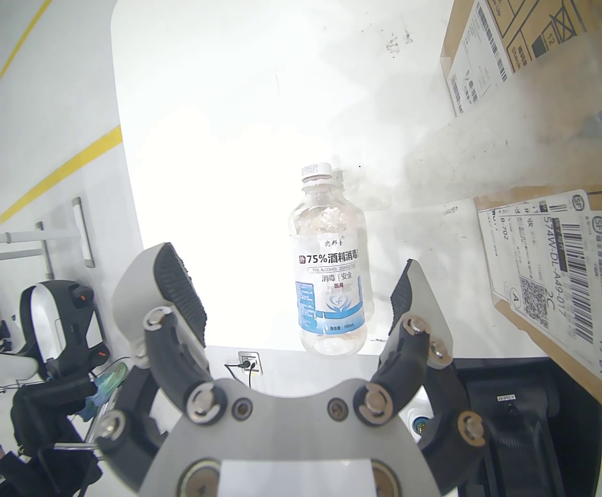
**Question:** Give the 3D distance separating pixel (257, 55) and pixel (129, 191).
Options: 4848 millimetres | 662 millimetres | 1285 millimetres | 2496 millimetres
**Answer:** 1285 millimetres

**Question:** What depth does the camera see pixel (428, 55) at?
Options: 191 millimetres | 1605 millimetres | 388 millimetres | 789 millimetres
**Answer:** 191 millimetres

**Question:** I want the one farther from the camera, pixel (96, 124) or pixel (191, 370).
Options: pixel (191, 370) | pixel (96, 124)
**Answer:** pixel (96, 124)

